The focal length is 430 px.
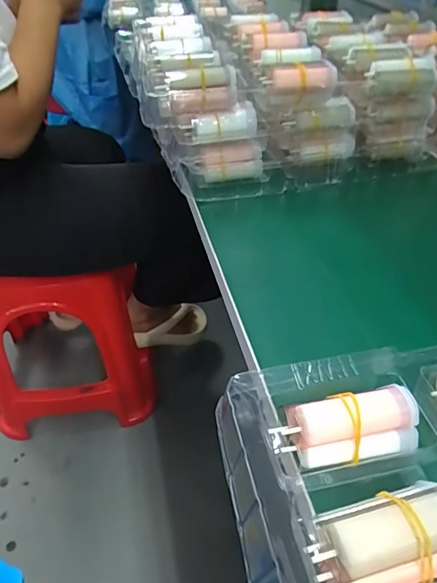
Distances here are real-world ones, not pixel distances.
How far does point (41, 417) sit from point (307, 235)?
736 millimetres

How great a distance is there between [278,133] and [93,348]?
0.876 meters

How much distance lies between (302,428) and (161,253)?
738mm

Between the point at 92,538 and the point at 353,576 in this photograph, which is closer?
the point at 353,576

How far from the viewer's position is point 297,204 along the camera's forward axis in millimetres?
479

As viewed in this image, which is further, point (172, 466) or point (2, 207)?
point (172, 466)

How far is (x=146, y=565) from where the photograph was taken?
849mm

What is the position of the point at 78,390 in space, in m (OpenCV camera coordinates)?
(-0.293, 0.207, 0.908)

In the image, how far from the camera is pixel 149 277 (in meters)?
0.895

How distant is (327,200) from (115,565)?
798 millimetres

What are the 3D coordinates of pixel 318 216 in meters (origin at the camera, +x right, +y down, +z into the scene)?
(0.117, -0.088, 0.504)

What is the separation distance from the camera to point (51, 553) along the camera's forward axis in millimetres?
849

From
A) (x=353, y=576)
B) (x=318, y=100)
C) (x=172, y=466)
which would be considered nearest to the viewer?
(x=353, y=576)

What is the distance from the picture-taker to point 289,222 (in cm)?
50.0

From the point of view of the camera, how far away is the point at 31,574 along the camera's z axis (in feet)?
2.674

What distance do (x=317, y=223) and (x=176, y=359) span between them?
0.632 meters

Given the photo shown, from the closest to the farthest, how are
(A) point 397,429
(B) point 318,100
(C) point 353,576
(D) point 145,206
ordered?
1. (C) point 353,576
2. (A) point 397,429
3. (B) point 318,100
4. (D) point 145,206

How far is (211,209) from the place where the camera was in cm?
45.1

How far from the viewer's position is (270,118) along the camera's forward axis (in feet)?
1.425

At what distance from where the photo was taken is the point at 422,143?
0.489 metres

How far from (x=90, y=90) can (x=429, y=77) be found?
104.3 cm

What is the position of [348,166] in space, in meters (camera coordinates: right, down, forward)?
(0.144, -0.139, 0.481)

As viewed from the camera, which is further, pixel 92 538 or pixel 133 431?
pixel 133 431
